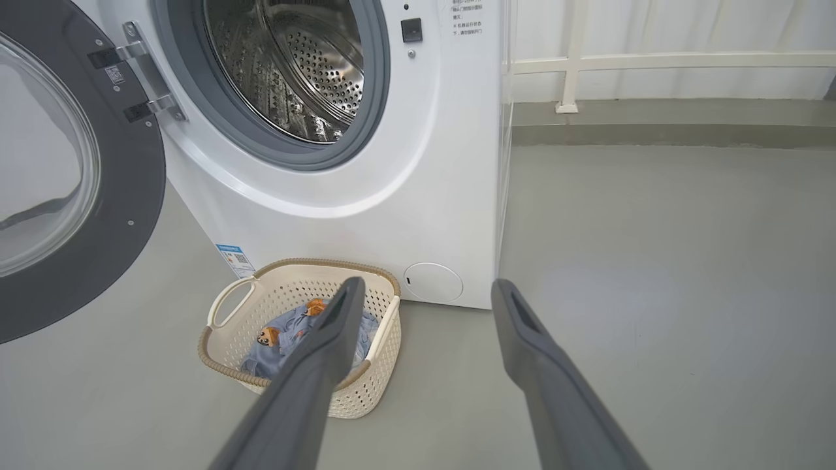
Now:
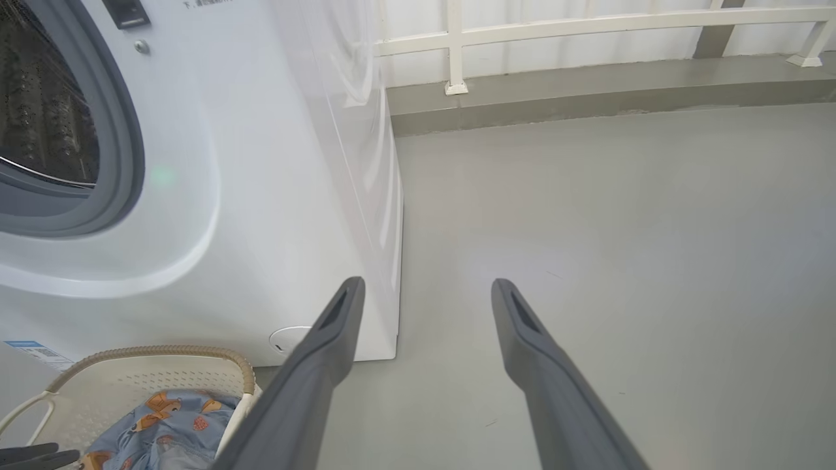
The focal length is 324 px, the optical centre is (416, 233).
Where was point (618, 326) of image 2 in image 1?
[700, 326]
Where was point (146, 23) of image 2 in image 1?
[420, 40]
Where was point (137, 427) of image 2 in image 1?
[307, 313]
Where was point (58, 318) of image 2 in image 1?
[266, 231]
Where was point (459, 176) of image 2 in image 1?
[560, 184]
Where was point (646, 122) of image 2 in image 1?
[760, 157]
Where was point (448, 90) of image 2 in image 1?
[558, 109]
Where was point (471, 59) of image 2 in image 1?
[584, 83]
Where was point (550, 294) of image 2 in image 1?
[638, 290]
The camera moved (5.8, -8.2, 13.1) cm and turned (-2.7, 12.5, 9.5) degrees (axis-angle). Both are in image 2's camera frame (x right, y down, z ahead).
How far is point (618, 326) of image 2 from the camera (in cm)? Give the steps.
In image 1: (700, 326)
Lens distortion: too large to triangulate
Depth ≈ 47.1 cm
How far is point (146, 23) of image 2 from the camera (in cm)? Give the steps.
In image 1: (420, 40)
Lens distortion: too large to triangulate
Depth ≈ 18.3 cm
